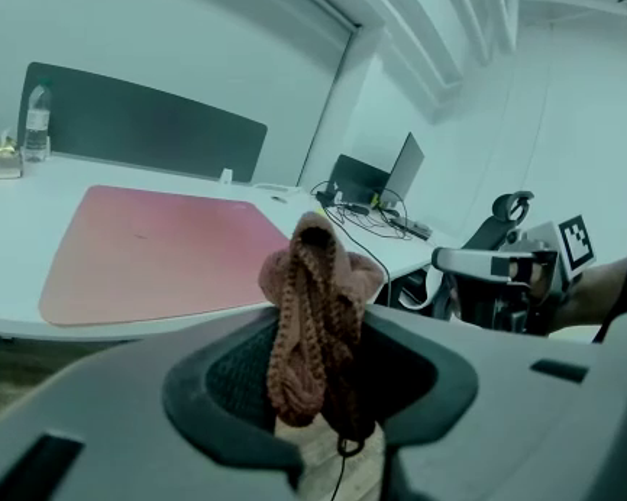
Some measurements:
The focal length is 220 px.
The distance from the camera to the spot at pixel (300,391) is 95 millimeters.
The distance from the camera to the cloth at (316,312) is 101 millimeters.
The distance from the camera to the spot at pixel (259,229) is 523 millimeters.
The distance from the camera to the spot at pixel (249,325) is 93 millimeters.
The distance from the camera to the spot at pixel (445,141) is 1491 millimeters.
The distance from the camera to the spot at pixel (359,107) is 979 millimeters.
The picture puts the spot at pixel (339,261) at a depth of 103 millimeters.
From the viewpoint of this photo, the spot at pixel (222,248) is 396 millimeters away.
